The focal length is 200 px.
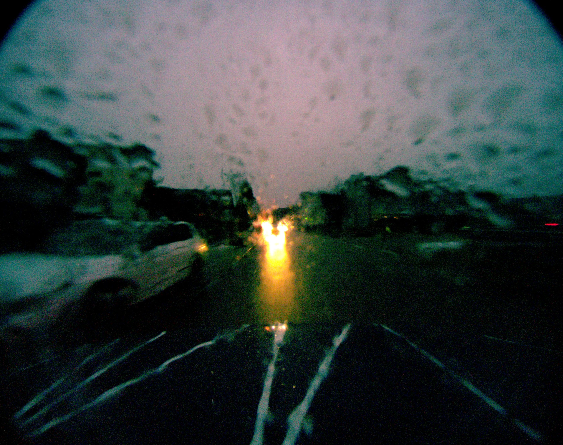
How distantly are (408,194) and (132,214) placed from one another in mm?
42307

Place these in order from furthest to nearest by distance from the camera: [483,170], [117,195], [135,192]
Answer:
[135,192] → [117,195] → [483,170]

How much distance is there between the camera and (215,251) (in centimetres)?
1120

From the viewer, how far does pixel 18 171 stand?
892cm

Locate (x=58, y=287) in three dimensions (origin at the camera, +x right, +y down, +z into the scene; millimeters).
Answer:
(-2519, 701, 2219)

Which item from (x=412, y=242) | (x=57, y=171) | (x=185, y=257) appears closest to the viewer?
(x=185, y=257)

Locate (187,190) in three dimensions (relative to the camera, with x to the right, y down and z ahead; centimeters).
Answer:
(-1842, -654, 3817)

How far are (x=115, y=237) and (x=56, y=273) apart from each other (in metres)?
0.94

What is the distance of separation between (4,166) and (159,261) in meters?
11.2

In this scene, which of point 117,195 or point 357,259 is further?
point 117,195

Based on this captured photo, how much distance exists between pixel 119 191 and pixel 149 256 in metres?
24.6

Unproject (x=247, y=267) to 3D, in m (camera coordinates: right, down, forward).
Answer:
(-1.36, 1.66, 7.71)

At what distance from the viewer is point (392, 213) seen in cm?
3485

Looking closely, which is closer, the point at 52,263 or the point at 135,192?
the point at 52,263

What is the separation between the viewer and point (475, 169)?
10626 millimetres

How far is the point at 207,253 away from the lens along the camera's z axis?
10601 mm

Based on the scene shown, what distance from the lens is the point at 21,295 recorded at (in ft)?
6.62

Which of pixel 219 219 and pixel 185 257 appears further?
pixel 219 219

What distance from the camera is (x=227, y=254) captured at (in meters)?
10.6

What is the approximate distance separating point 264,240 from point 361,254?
37.7 ft

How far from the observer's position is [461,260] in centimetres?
607

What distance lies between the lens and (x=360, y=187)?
3771cm

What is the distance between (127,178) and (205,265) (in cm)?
2244
